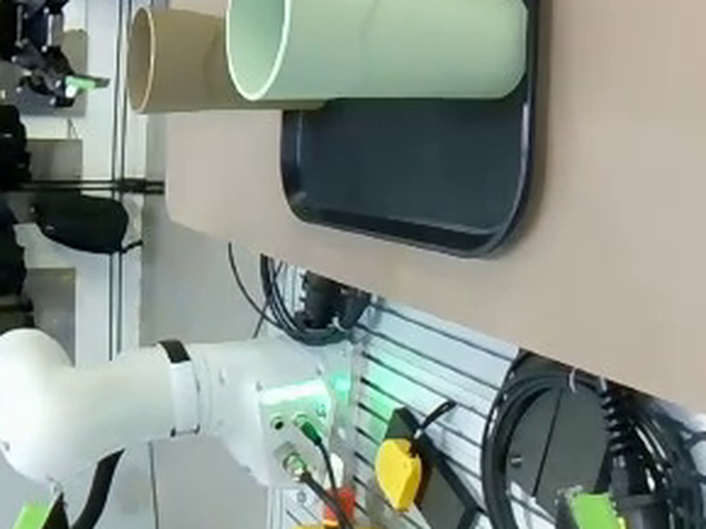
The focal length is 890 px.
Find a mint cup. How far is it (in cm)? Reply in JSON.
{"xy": [327, 23], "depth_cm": 41.9}
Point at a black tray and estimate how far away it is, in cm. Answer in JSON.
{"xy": [424, 171], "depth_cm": 59.4}
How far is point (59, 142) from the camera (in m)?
4.215
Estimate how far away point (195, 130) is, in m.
1.050
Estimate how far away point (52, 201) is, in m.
4.040
